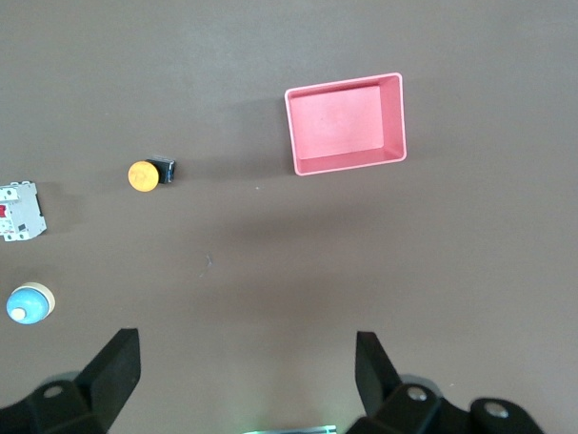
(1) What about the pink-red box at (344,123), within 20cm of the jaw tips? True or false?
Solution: False.
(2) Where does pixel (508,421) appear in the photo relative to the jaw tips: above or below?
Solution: Below.
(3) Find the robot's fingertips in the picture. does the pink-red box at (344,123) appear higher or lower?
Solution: Higher.
